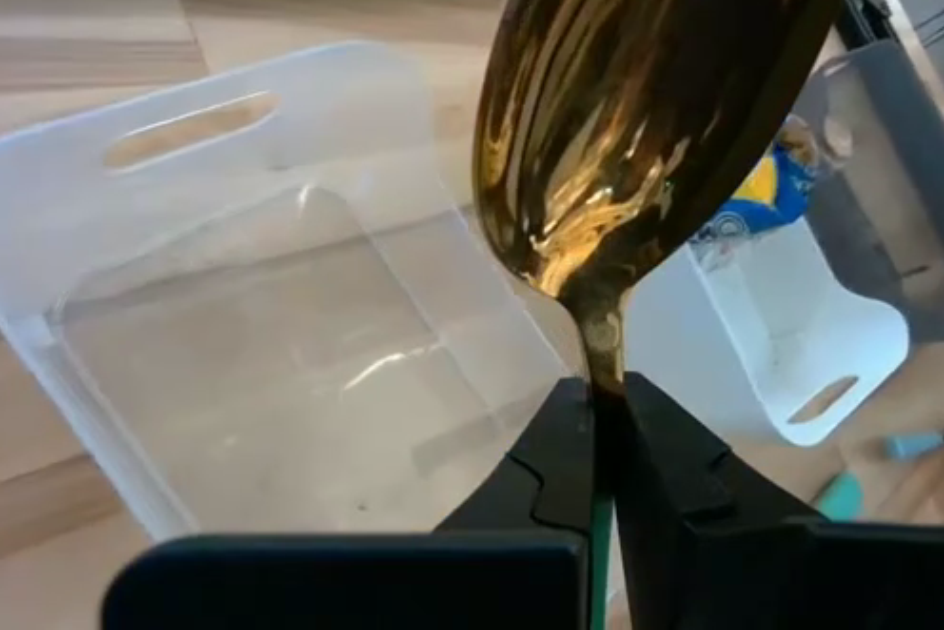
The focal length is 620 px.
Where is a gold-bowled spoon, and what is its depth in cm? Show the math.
Position in the image: (646, 99)
Opposite edges: (494, 40), (744, 174)
Span in pixels = √((744 - 494)² + (174 - 40)²) = 284 px
Real span ≈ 4.2 cm
Distance = focal length · real span / span in pixels = 620 · 4.2 / 284 = 9.2 cm
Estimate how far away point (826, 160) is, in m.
0.398
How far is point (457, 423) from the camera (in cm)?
27.1
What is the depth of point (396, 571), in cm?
3.6
